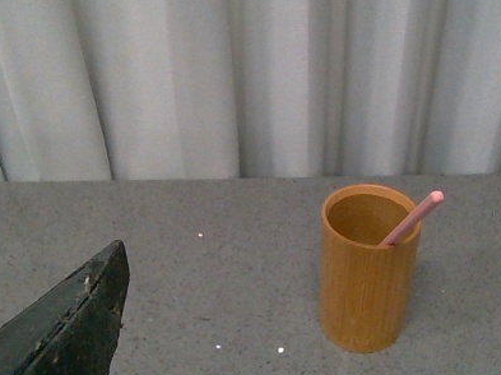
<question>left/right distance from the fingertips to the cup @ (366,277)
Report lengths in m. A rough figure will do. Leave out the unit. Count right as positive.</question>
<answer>+0.06</answer>
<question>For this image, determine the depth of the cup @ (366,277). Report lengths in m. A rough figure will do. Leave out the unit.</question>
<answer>0.40</answer>
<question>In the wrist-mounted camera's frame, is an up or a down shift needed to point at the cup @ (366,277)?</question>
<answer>down</answer>
